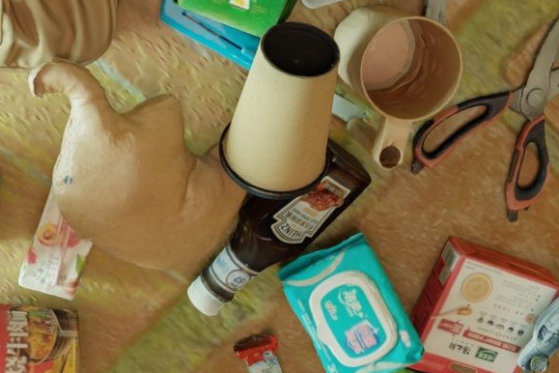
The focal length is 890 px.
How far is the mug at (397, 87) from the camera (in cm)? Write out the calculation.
Edges: (392, 7), (392, 169)
Actual span across the line of sight ≈ 13.5 cm
Span in the image = 169 − 7 = 162 px
Depth = focal length × actual span ÷ span in the image = 890 × 13.5 ÷ 162 = 74.2 cm
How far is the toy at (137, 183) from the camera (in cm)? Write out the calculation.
Edges: (33, 70), (196, 274)
Actual span across the line of sight ≈ 21.5 cm
Span in the image = √((196 − 33)² + (274 − 70)²) = 261 px
Depth = focal length × actual span ÷ span in the image = 890 × 21.5 ÷ 261 = 73.3 cm
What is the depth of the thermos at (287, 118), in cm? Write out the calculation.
Edges: (290, 22), (268, 193)
Actual span across the line of sight ≈ 13.6 cm
Span in the image = √((290 − 268)² + (193 − 22)²) = 172 px
Depth = focal length × actual span ÷ span in the image = 890 × 13.6 ÷ 172 = 70.4 cm
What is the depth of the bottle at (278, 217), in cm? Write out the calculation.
Edges: (189, 300), (343, 149)
Actual span across the line of sight ≈ 19.6 cm
Span in the image = √((343 − 189)² + (300 − 149)²) = 216 px
Depth = focal length × actual span ÷ span in the image = 890 × 19.6 ÷ 216 = 80.8 cm
